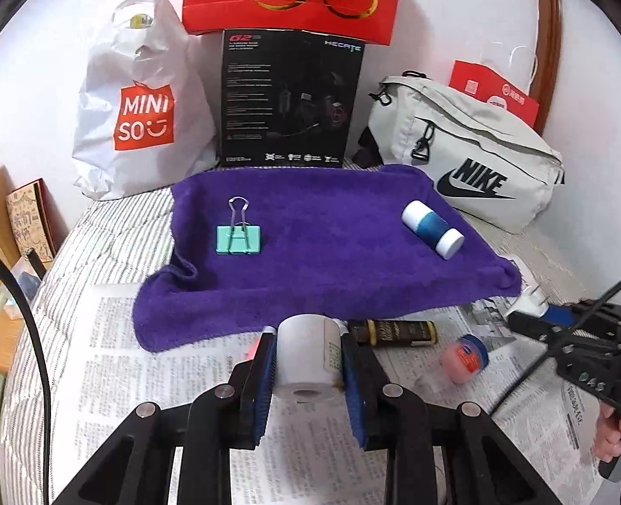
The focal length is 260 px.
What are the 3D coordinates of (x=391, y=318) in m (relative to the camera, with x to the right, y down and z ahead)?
(0.071, 0.056, 0.216)

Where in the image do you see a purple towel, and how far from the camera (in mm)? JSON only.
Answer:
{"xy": [332, 250], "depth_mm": 269}

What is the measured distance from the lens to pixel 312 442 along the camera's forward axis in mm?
133

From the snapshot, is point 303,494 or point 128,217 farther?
point 128,217

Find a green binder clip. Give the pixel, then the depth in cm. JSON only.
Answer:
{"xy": [239, 238], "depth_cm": 24.8}

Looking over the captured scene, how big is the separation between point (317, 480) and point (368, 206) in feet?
1.035

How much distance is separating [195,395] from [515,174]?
0.510 metres

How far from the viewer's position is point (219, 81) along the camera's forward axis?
12.92 inches

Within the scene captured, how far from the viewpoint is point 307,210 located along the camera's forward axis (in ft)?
1.053

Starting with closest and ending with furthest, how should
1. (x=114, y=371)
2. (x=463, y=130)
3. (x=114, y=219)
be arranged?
(x=114, y=371) < (x=114, y=219) < (x=463, y=130)

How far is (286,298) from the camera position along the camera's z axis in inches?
7.09

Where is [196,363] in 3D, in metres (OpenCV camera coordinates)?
(-0.083, 0.079, 0.166)

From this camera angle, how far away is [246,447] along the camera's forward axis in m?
0.060

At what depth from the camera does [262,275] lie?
0.234 meters

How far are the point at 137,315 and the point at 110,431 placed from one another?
91 millimetres

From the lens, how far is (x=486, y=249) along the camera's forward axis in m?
0.260

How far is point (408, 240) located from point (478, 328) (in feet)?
0.431

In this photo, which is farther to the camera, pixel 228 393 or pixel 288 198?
pixel 288 198

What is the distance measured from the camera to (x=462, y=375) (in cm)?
16.4

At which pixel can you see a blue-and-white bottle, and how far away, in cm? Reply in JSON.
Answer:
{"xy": [431, 229], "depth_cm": 28.1}
